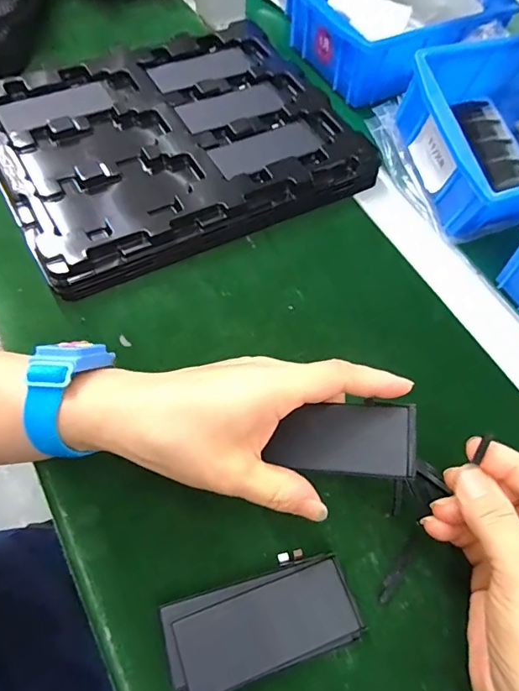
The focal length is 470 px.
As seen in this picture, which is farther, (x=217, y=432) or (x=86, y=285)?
(x=86, y=285)

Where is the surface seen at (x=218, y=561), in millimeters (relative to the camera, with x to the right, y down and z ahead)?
(-22, 120, 253)

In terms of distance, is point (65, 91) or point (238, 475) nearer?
point (238, 475)

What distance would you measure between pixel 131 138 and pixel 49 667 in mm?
393

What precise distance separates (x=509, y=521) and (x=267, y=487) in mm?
111

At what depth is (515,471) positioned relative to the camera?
22.2cm

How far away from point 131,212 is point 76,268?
2.60 inches

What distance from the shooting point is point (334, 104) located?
17.14 inches

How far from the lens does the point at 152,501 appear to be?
265mm

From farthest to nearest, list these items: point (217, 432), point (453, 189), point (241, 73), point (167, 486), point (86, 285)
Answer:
point (241, 73)
point (453, 189)
point (86, 285)
point (167, 486)
point (217, 432)

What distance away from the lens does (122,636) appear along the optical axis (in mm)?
232

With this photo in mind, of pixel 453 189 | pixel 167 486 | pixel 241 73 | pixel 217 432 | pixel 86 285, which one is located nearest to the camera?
pixel 217 432

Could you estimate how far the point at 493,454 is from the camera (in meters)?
0.226

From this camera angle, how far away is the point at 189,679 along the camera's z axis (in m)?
0.218

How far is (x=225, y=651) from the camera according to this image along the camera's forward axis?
0.737 feet

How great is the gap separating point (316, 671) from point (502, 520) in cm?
12.2

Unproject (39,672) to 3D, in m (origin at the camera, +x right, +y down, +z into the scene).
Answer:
(-0.138, 0.206, 0.287)

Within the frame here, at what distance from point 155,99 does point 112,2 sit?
0.629 feet

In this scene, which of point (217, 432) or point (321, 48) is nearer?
point (217, 432)

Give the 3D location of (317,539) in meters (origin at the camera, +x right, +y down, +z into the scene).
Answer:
(0.034, 0.112, 0.263)

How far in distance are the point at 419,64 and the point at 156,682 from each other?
17.26 inches

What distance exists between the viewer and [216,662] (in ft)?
0.727

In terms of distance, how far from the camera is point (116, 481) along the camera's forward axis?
27.0 centimetres
